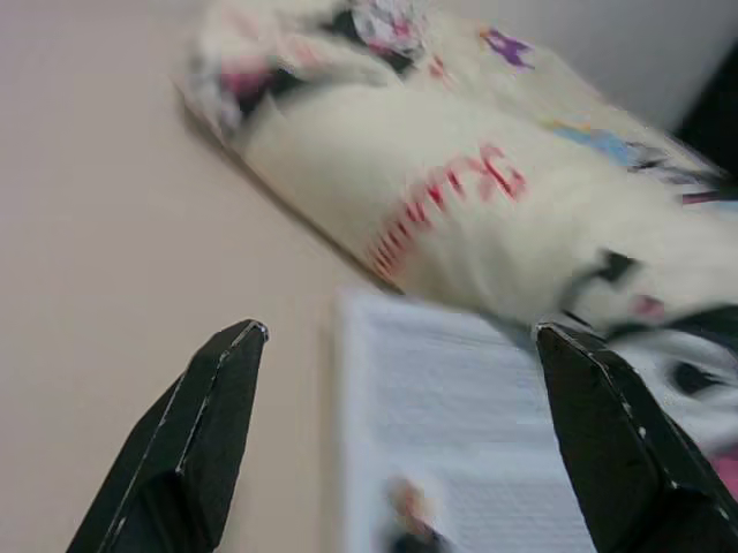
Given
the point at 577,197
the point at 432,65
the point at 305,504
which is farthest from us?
the point at 432,65

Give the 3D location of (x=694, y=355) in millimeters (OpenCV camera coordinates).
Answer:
(145, 38, 209)

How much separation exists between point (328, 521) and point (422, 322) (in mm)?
119

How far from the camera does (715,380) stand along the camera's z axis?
203 mm

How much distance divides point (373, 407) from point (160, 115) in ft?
1.15

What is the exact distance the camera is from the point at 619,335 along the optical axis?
228 millimetres

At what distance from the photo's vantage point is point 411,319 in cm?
27.5

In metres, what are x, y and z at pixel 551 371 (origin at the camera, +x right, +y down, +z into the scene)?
(0.039, 0.022, 0.102)

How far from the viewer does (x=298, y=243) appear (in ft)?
1.13

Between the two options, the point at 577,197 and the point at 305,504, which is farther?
the point at 577,197

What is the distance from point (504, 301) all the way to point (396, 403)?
92mm

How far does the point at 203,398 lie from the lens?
75mm

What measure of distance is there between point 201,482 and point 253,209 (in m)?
0.31

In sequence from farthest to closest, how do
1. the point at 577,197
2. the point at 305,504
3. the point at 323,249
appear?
the point at 323,249 > the point at 577,197 > the point at 305,504

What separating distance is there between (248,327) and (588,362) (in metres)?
0.07

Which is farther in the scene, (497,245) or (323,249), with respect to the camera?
(323,249)

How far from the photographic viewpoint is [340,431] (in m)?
0.22

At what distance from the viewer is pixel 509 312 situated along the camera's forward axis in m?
0.28

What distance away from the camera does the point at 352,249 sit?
338mm

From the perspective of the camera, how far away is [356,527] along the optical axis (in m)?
0.19

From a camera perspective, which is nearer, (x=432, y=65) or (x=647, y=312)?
(x=647, y=312)

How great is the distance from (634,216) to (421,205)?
11.9cm

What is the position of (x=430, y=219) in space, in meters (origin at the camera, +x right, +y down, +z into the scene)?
(0.036, -0.032, 0.287)
